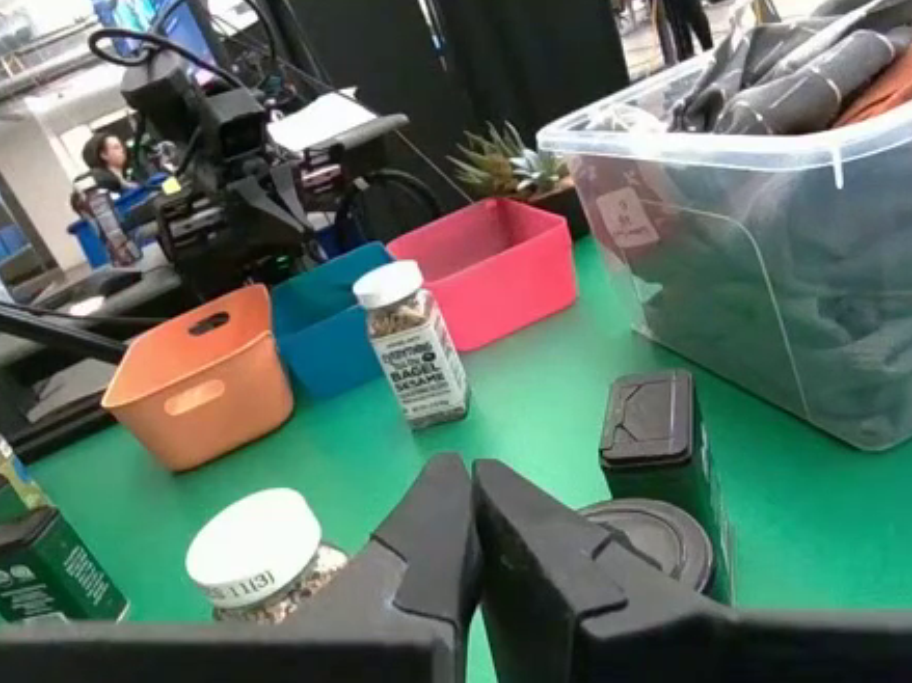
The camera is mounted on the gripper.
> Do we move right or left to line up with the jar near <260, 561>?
left
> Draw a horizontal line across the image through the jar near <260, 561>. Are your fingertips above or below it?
above
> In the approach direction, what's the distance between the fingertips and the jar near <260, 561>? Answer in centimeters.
8.2 cm
